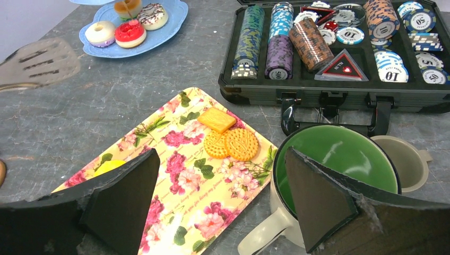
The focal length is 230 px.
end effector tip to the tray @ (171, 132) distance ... 0.236 m
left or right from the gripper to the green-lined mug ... right
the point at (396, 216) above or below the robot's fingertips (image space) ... below
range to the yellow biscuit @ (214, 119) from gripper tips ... 0.205 m
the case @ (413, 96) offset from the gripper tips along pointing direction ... 0.137 m
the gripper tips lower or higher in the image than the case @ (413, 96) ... lower
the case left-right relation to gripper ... right
